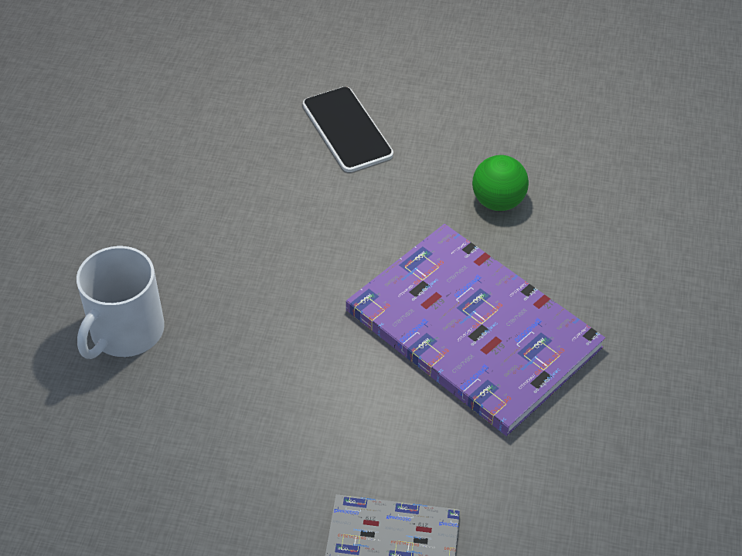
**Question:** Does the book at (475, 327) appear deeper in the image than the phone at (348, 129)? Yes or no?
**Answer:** No

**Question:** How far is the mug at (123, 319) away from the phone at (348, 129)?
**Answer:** I'd say 1.4 feet.

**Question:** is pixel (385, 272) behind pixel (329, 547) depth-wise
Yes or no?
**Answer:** Yes

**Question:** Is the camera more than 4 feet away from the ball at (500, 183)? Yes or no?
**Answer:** Yes

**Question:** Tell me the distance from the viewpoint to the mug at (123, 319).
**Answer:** Depth: 4.4 feet.

